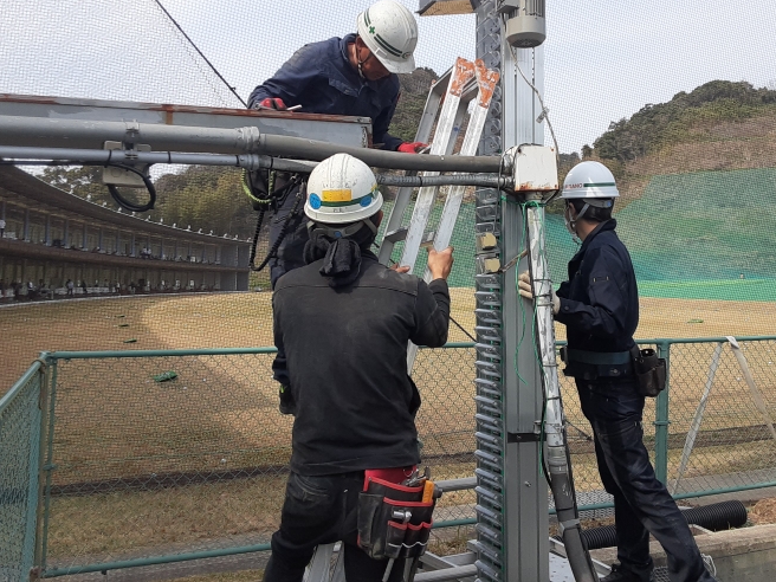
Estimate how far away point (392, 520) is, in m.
2.13
